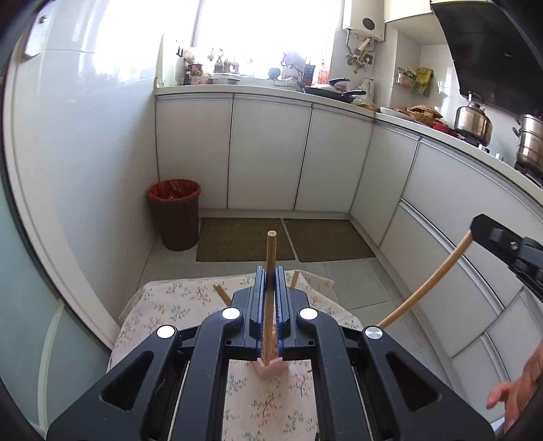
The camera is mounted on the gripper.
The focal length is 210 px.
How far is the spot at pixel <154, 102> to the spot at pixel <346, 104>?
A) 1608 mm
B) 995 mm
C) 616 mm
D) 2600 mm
B) 995 mm
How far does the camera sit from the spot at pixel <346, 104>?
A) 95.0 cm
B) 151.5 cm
A) 95.0 cm
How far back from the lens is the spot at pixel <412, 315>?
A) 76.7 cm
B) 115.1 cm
A) 76.7 cm
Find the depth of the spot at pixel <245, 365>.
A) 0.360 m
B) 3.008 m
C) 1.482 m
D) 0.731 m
A) 0.360 m
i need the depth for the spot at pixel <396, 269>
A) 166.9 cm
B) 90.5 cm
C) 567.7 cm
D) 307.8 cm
B) 90.5 cm
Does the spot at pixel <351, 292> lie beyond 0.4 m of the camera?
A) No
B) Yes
B) Yes
